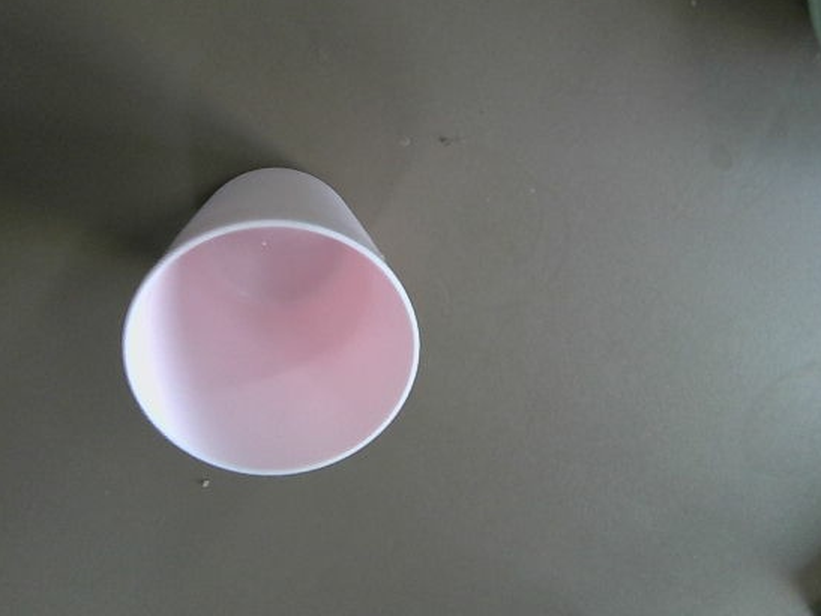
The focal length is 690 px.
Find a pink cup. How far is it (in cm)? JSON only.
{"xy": [270, 338], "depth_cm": 25.1}
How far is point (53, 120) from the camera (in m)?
0.229
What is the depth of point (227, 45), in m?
0.229
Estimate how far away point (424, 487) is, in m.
0.314
